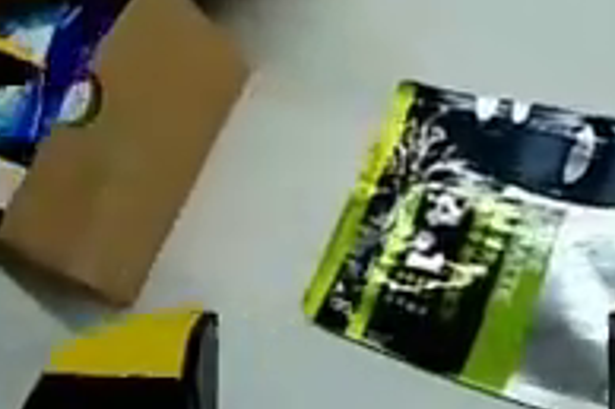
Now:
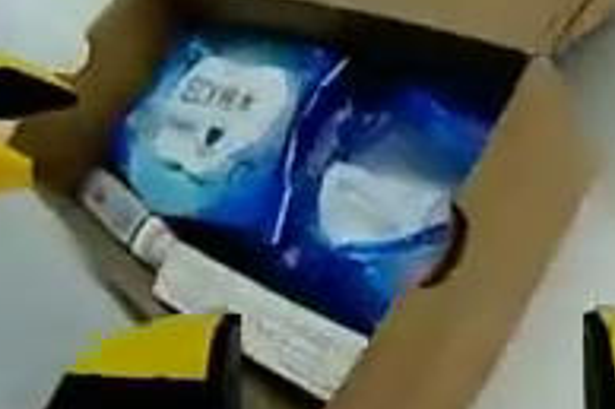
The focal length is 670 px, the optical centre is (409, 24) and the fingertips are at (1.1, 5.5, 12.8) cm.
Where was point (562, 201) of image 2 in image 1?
[213, 86]
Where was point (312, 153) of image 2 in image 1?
[54, 73]
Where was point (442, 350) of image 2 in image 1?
[102, 186]
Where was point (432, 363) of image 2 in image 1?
[96, 195]
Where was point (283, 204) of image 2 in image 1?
[37, 111]
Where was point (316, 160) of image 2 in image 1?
[59, 78]
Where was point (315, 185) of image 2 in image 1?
[58, 96]
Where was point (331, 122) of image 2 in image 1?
[71, 52]
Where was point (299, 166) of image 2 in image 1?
[46, 83]
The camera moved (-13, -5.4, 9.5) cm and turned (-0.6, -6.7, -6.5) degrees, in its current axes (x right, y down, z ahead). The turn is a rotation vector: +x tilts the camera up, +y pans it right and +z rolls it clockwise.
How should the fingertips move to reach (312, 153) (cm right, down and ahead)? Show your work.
Match in image 1: (54, 73)
Lens distortion: too large to triangulate
Depth by eye ≈ 30.4 cm
Right of the camera ≈ -4.5 cm
Down from the camera ≈ 6.0 cm
From the fingertips = (right, down, depth) − fingertips = (-4.5, 6.0, 30.4) − (1.1, 5.5, 12.8) = (-5.6, 0.5, 17.6) cm
Would the fingertips close on that exact spot? no
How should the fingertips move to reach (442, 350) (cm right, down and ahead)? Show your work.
Match in image 1: (102, 186)
Lens distortion: too large to triangulate
Depth by eye ≈ 21.1 cm
Right of the camera ≈ 1.1 cm
Down from the camera ≈ 11.2 cm
From the fingertips = (right, down, depth) − fingertips = (1.1, 11.2, 21.1) − (1.1, 5.5, 12.8) = (0.0, 5.7, 8.3) cm
Would the fingertips close on that exact spot? no
